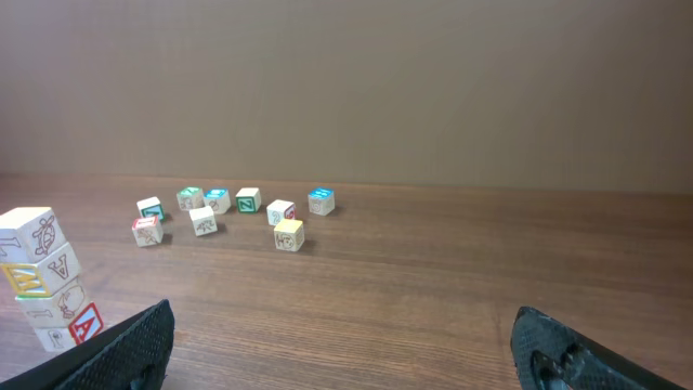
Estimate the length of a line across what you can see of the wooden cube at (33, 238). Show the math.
Real span ~ 4.1 cm
Edge pixels: (33, 207), (33, 262)
Apparent span = 262 - 207 = 55 px
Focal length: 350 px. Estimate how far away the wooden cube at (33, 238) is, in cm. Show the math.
Depth = focal length * real span / apparent span = 350 * 4.1 / 55 = 26.1 cm
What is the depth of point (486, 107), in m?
0.552
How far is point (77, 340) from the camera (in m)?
0.285
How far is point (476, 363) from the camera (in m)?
0.295
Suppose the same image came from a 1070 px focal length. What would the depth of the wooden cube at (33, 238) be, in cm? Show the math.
Depth = focal length * real span / apparent span = 1070 * 4.1 / 55 = 79.8 cm
